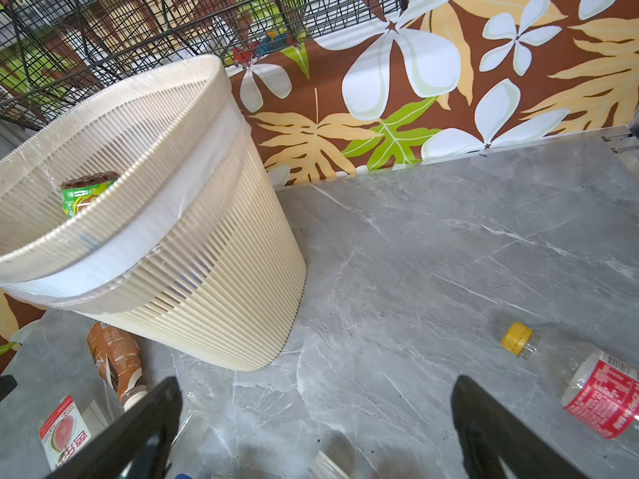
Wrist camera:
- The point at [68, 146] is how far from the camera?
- about 0.314 metres
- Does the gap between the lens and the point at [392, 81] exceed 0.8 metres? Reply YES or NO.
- NO
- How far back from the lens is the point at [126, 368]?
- about 0.398 metres
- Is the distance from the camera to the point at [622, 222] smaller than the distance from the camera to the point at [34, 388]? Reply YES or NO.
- YES
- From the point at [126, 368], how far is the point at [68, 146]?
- about 0.298 metres
